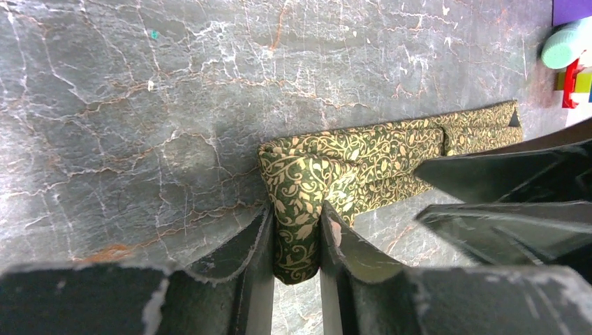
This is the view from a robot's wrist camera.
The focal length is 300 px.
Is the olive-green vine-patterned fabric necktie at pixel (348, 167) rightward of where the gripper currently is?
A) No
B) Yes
B
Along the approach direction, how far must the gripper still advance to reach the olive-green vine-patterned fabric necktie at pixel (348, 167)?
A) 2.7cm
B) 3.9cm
A
